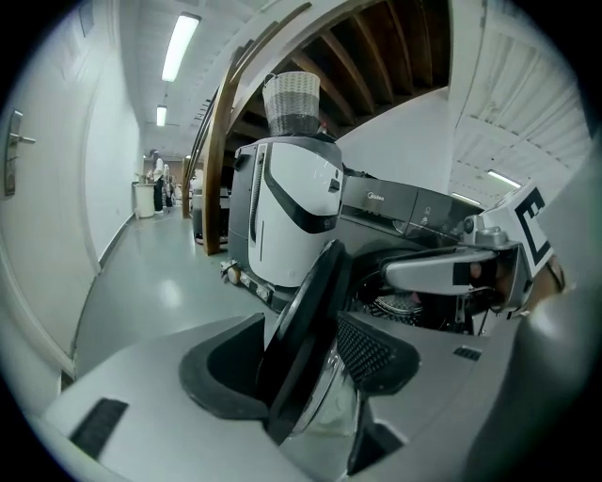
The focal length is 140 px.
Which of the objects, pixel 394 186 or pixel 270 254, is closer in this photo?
pixel 394 186

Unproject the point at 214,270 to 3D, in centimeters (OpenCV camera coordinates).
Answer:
(-79.5, 25.4, 119.1)

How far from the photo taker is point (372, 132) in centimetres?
135.4

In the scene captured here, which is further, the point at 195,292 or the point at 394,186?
the point at 195,292

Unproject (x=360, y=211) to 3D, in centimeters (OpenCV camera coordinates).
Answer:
(17.5, -9.3, 39.0)

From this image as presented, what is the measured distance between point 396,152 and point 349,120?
670mm

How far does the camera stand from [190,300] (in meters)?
0.831

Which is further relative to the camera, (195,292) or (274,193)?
(195,292)

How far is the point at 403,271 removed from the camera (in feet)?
0.348

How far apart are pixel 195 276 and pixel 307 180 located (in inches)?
47.38

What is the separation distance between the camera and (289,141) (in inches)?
24.53

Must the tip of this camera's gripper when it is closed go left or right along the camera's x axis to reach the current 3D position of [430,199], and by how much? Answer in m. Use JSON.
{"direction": "right", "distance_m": 0.306}

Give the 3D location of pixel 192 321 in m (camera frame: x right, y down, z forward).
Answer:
(-0.678, 0.490, 0.696)

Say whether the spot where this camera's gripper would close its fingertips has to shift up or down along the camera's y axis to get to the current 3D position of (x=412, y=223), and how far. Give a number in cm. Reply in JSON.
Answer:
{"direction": "up", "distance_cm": 10.3}

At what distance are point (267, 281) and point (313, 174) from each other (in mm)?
647

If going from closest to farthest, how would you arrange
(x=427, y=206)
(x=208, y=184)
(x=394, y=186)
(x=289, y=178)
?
1. (x=427, y=206)
2. (x=394, y=186)
3. (x=289, y=178)
4. (x=208, y=184)

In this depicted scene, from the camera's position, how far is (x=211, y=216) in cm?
130.3

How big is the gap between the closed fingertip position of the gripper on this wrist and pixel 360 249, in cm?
34.5

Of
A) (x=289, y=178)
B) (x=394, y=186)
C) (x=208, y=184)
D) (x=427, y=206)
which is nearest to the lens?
(x=427, y=206)

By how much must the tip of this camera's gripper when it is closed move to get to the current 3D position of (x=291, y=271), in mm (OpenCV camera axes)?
(-62, 106, 677)

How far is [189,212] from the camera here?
260.7cm

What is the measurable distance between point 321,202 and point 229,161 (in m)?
1.476

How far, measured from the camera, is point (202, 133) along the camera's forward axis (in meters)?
1.404

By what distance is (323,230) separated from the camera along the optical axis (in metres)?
0.775

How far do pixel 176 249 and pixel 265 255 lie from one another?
4.608 feet

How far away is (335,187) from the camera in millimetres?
797

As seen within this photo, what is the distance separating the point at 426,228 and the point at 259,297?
40.85 inches
